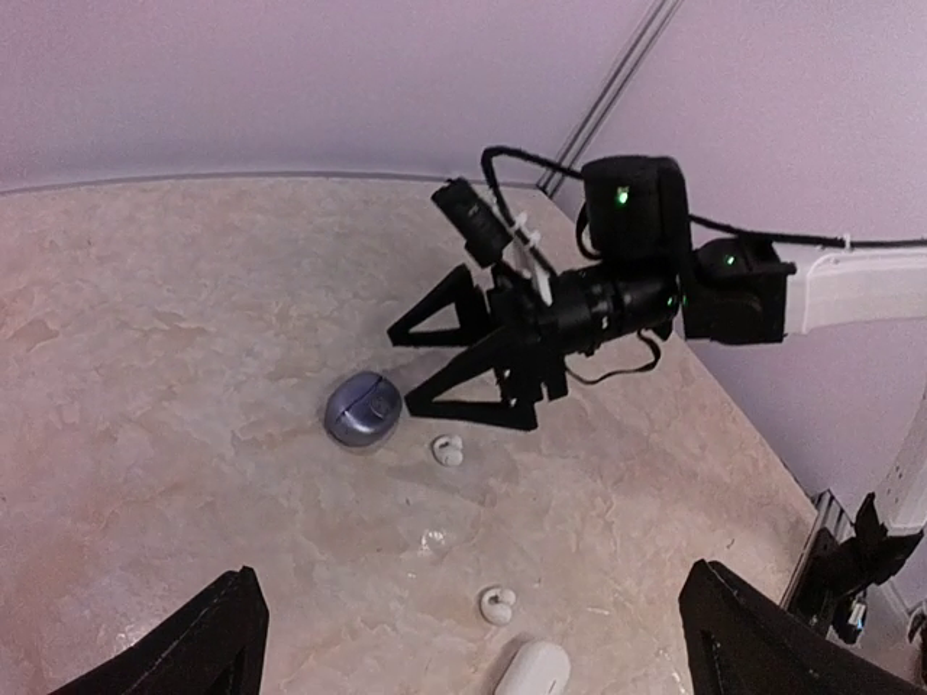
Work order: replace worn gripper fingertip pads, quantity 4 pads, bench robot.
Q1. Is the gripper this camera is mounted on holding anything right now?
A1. No, its two black fingers at the bottom edge are apart with nothing held between them.

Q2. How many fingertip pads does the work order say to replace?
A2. 4 pads

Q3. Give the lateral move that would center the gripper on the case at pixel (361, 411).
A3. 7.3 cm left.

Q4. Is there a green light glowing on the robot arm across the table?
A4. Yes, there is.

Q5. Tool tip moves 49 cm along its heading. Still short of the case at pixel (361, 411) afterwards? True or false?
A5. False.

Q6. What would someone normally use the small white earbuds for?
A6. They are worn in the ears to listen to audio.

